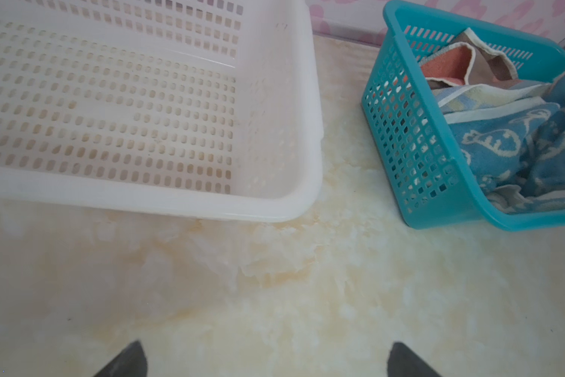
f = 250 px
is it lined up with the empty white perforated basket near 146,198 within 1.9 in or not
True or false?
False

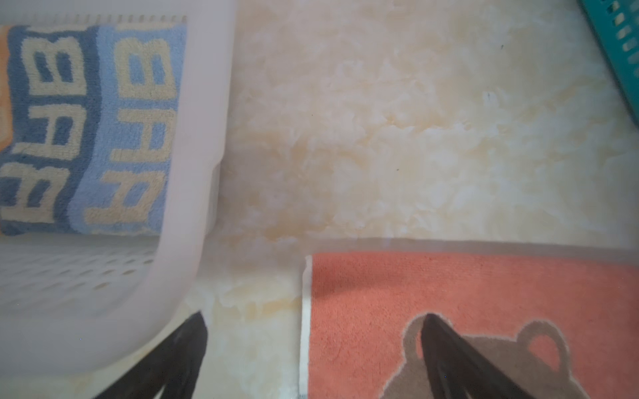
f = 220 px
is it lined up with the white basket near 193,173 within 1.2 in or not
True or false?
False

